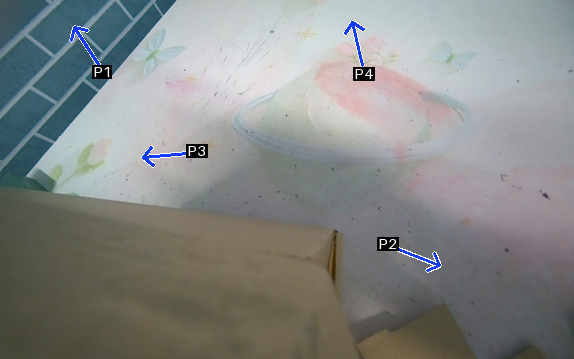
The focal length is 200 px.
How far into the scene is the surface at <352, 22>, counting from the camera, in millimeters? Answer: 302 mm
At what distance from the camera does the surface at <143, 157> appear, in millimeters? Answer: 295 mm
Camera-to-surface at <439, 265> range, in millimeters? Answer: 176 mm
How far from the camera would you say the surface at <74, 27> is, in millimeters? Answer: 369 mm
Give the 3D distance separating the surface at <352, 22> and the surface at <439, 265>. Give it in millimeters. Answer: 323 mm
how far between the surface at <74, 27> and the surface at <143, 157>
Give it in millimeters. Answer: 303 mm
